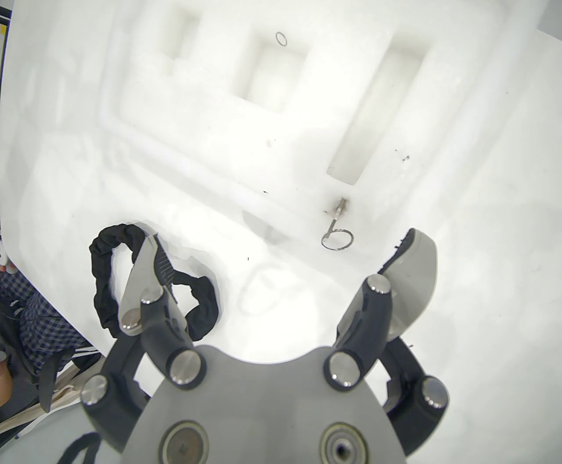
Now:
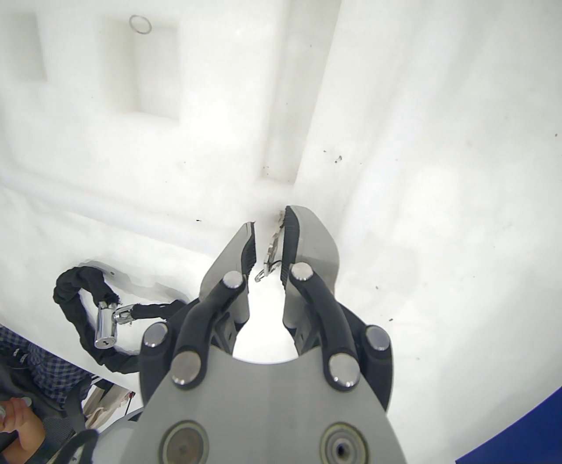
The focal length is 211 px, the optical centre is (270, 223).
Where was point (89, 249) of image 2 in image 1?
[142, 210]
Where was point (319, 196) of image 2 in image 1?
[380, 192]
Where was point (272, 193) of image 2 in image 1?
[338, 183]
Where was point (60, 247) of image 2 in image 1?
[115, 203]
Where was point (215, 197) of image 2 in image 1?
[287, 177]
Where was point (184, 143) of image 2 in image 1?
[275, 127]
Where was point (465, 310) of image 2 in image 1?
[489, 350]
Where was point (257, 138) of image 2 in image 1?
[338, 135]
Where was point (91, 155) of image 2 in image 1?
[191, 122]
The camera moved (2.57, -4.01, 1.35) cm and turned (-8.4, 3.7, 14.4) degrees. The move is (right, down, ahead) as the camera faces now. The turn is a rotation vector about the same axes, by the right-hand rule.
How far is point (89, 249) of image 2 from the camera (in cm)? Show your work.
Match in image 1: (142, 210)
Lens distortion: small
Corrected for the turn = (142, 210) rotated by (8.4, -3.7, -14.4) degrees = (118, 214)
Disparity in y = 214 - 249 = -35 px
Pixels from centre = 214 - 223 = -9 px
Depth = (focal length · move down - pixels from centre · move ahead) / disparity = (211 · (-4.01) - (-9) · 1.35) / (-35) = (-846.11 - (-12.15)) / (-35) = -833.96 / (-35) = 23.8 cm
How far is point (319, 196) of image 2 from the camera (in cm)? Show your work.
Match in image 1: (380, 192)
Lens distortion: small
Corrected for the turn = (380, 192) rotated by (8.4, -3.7, -14.4) degrees = (352, 136)
Disparity in y = 136 - 196 = -60 px
Pixels from centre = 136 - 223 = -87 px
Depth = (focal length · move down - pixels from centre · move ahead) / disparity = (211 · (-4.01) - (-87) · 1.35) / (-60) = (-846.11 - (-117.45)) / (-60) = -728.66 / (-60) = 12.1 cm
